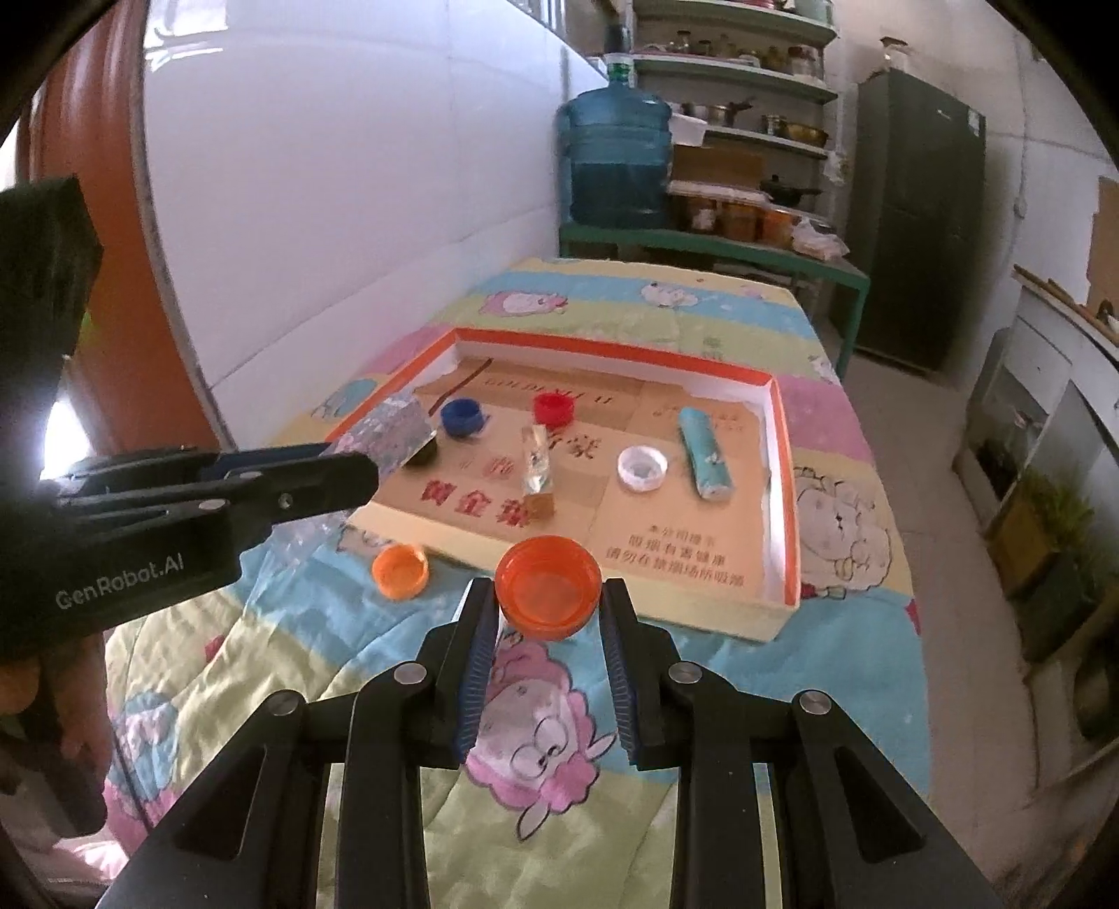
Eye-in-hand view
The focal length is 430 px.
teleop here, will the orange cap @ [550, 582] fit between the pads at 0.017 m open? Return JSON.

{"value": false}

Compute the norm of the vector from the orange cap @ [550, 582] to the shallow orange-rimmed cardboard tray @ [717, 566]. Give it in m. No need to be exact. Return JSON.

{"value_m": 0.14}

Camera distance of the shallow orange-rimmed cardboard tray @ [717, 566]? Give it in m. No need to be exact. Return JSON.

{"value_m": 0.22}

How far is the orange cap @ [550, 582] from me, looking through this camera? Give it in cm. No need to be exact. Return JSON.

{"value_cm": 12}

